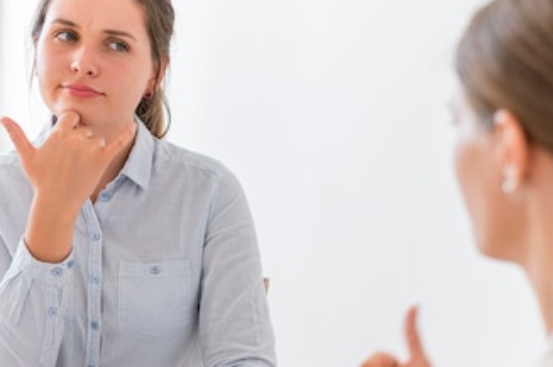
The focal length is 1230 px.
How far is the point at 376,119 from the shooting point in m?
2.78

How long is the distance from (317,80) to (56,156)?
1256 mm

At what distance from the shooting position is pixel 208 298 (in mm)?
1878

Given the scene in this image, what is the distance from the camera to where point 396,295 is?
273 cm

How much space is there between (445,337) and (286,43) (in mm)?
846

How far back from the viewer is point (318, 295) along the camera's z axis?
116 inches

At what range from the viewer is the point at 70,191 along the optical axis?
1.72m

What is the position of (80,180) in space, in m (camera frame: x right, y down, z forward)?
(-0.28, 0.00, 1.75)

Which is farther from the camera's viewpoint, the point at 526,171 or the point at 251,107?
the point at 251,107

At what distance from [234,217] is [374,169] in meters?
0.89

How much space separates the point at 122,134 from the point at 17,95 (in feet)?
6.51

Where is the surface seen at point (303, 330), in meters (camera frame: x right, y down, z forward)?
(0.07, 0.36, 3.00)

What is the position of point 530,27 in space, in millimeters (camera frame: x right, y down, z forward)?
(205, -125, 1003)

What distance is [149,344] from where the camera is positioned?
1876 millimetres

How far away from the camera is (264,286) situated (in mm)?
1944

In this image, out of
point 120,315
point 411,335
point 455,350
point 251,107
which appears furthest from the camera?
point 251,107

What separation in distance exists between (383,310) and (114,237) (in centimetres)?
102

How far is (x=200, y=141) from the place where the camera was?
3267mm

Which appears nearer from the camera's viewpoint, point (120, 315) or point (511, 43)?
point (511, 43)

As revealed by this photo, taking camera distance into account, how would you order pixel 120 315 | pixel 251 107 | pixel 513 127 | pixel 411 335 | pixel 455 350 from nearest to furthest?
pixel 513 127, pixel 411 335, pixel 120 315, pixel 455 350, pixel 251 107

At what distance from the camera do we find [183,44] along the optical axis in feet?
10.8

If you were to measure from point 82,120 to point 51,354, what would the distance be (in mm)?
391

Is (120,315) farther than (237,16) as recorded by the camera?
No
